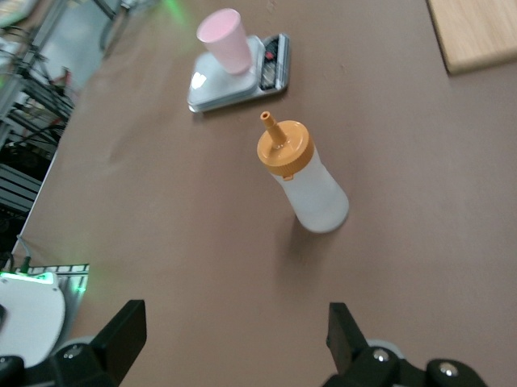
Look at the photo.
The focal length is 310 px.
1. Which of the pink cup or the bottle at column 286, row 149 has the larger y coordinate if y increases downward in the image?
the bottle
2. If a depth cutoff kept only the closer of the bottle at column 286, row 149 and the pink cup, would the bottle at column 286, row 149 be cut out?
no
